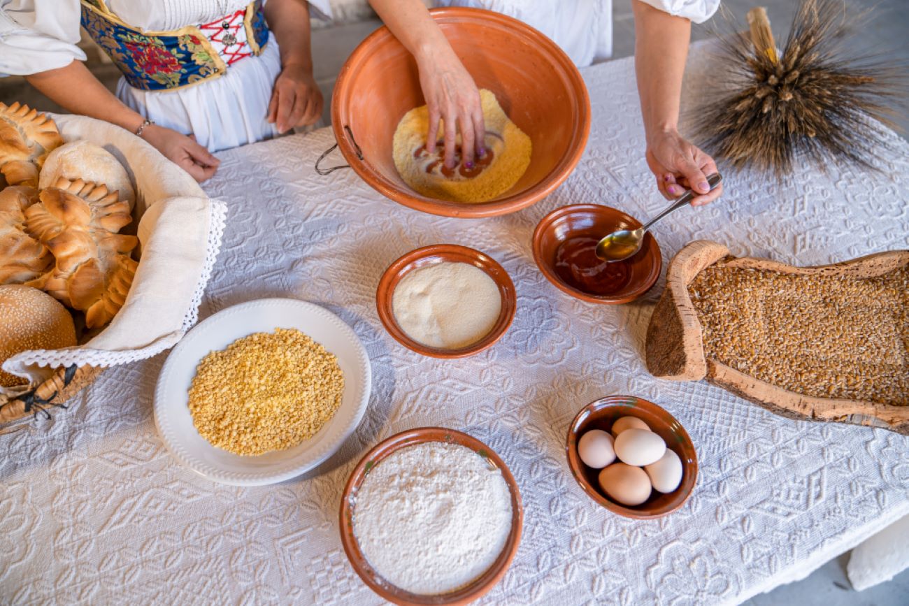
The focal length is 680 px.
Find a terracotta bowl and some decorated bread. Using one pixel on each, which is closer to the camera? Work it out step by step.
Terracotta bowl: pixel (494, 70), depth: about 112.9 cm
Decorated bread: pixel (85, 248), depth: about 87.6 cm
Comparison: 87.6 < 112.9
Answer: decorated bread
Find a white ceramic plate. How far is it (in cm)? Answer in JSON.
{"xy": [229, 333], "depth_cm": 94.4}
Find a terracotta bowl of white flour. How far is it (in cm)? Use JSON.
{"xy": [445, 306], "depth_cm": 97.6}
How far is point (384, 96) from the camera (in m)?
1.091
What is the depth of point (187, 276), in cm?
86.3
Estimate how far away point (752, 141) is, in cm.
116.3
